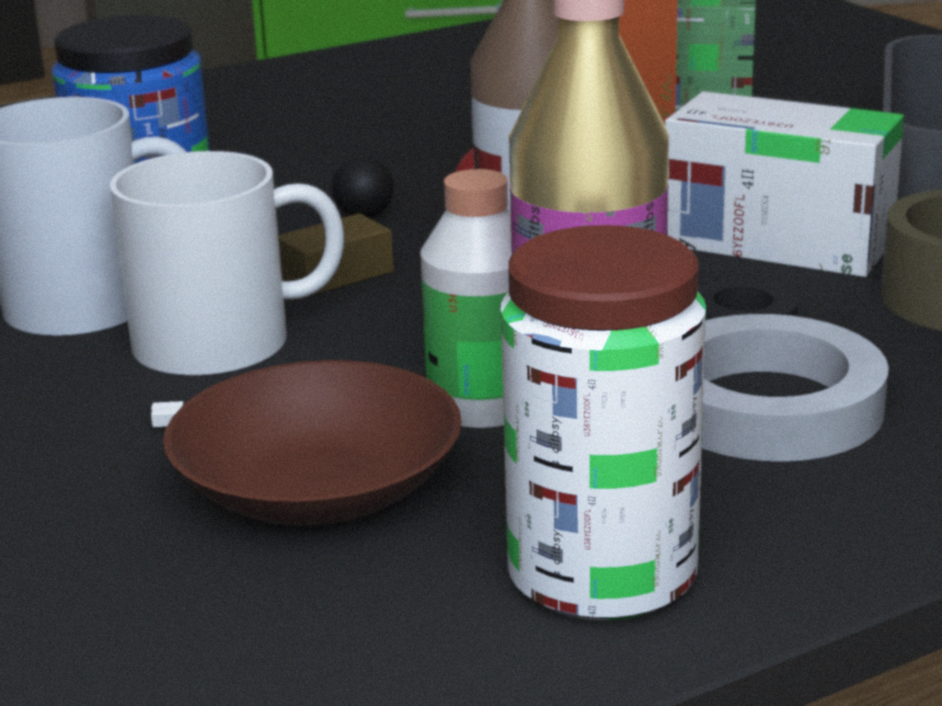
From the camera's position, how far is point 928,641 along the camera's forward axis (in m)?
0.69

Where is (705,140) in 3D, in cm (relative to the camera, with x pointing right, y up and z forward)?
(13.7, 12.5, 99.2)

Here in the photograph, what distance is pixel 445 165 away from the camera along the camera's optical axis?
1180mm

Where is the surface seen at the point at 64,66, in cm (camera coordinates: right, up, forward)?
(-24.2, 17.1, 101.1)

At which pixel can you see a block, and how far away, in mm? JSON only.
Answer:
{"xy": [357, 257], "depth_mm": 990}

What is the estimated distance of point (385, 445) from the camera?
803 millimetres

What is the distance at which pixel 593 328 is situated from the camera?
621 mm

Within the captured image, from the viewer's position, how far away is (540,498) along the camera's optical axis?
659 mm

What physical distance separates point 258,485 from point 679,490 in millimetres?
214

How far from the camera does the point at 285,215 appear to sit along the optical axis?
3.612 ft

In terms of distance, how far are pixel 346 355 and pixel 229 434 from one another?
12.3 centimetres

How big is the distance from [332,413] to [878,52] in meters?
0.75

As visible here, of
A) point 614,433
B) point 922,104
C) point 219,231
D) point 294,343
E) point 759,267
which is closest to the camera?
point 614,433

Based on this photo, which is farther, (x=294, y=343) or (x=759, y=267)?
(x=759, y=267)

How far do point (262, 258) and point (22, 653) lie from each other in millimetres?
282

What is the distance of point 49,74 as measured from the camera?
389.5cm

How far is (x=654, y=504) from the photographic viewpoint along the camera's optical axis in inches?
25.73

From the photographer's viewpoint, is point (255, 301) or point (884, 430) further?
point (255, 301)
